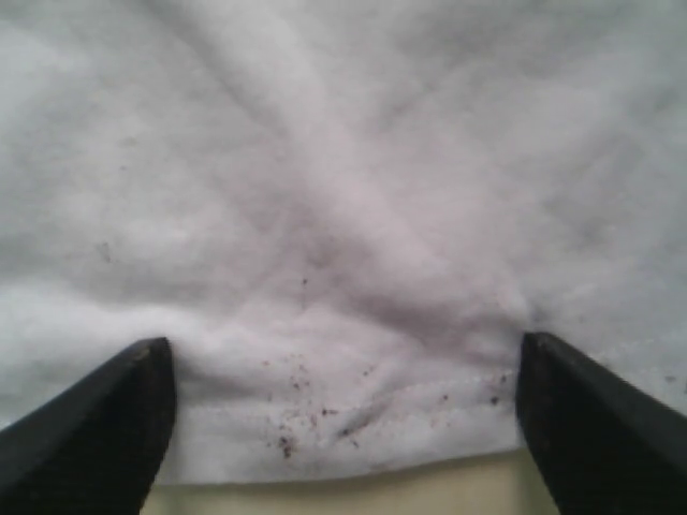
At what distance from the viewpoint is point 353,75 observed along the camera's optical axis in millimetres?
112

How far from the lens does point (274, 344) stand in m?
0.12

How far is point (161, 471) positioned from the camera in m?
0.12

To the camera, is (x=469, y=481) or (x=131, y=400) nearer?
(x=131, y=400)

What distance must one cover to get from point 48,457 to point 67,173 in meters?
0.06

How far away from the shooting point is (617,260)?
120 mm

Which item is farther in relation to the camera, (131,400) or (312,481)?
(312,481)

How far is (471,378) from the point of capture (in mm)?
124

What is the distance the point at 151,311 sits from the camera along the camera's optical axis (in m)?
0.12

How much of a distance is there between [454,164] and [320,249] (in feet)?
0.12

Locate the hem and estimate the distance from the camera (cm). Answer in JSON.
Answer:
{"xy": [323, 430], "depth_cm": 12.1}

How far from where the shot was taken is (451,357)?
0.403 ft

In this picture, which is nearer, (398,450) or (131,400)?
(131,400)

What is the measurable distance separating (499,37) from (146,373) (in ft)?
0.33

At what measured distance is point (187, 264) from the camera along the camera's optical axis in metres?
0.12

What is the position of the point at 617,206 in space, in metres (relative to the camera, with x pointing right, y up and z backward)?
(0.061, 0.006, -0.118)

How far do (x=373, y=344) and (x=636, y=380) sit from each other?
0.06 meters

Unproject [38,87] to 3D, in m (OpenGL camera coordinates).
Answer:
(-0.062, 0.030, -0.110)
